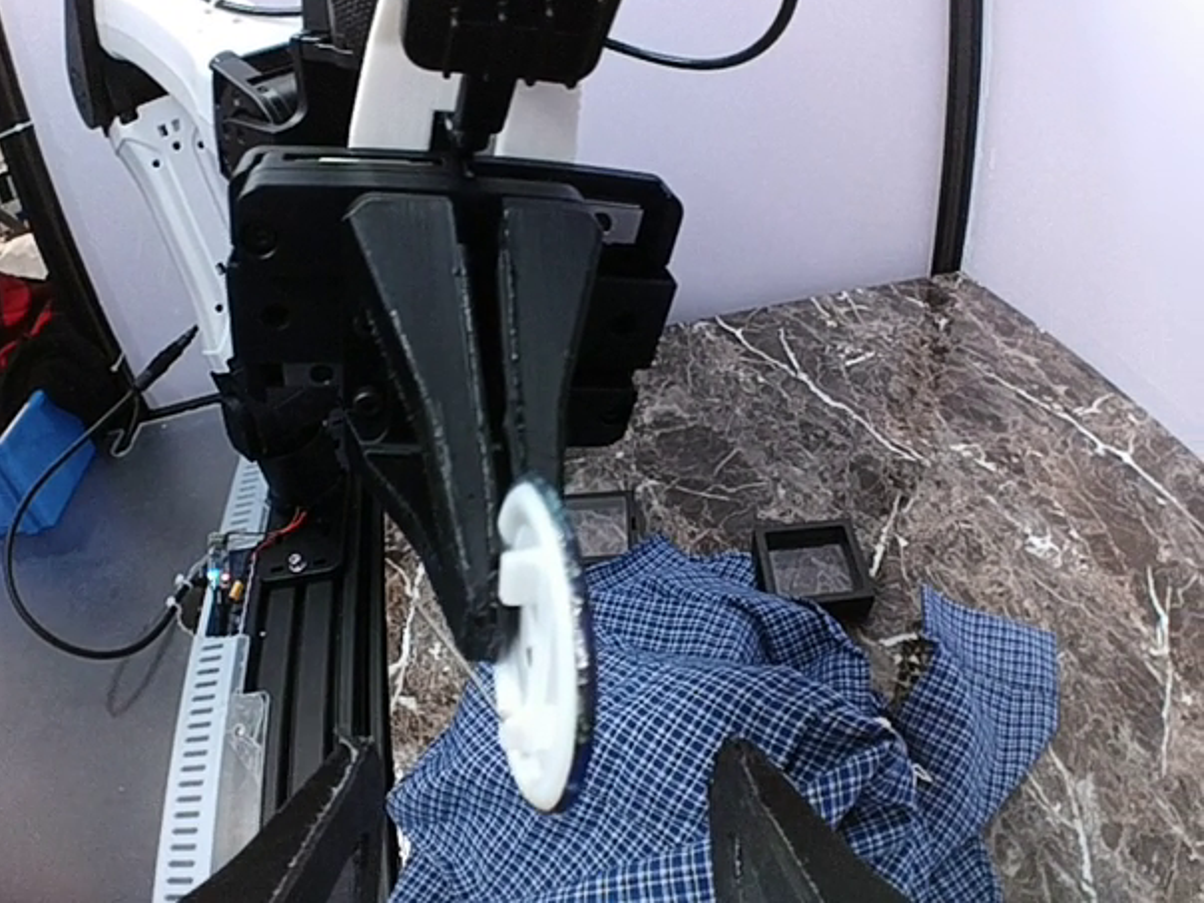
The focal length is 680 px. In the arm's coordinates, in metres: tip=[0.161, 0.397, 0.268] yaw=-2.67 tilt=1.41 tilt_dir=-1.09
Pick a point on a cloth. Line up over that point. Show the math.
Cloth: pixel (710, 662)
Spot straight below the gripper: (551, 772)
Error right in the image ~ 0.053 m
Error up in the image ~ 0.115 m
Image right, in the arm's axes = (cos(yaw), sin(yaw)) = (cos(-2.67), sin(-2.67)) = (-0.891, -0.454)
Image up, in the arm's axes = (-sin(yaw), cos(yaw)) = (0.454, -0.891)
Move = error right * image right + error up * image up = 0.053 * (-0.891, -0.454) + 0.115 * (0.454, -0.891) = (0.005, -0.127) m
New position = tip + move = (0.161, 0.397) + (0.005, -0.127) = (0.166, 0.270) m
Distance to move = sqrt(0.005**2 + (-0.127)**2) = 0.127 m
Lined up already (within 0.02 m)? 0.127 >= 0.02, so no
